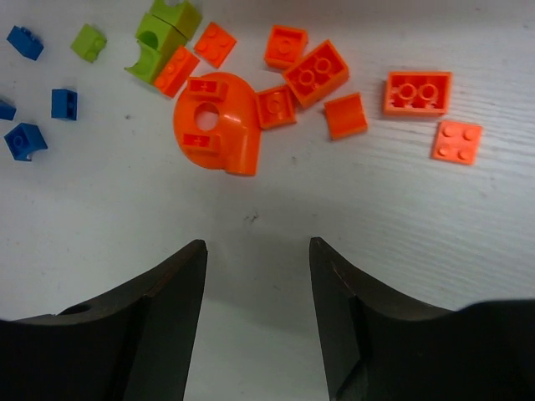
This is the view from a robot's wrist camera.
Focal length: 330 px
**Would the fingertips overshoot the blue lego near (21, 38) if the gripper advanced 0.2 m?**
Yep.

**which direction does the small orange lego near (216, 43) need to be dragged to reach the small lime green lego near (89, 41), right or left?**
Left.

**Would shifting the blue lego near (21, 38) to the right be the way to align it with the stationary gripper?**
Yep.

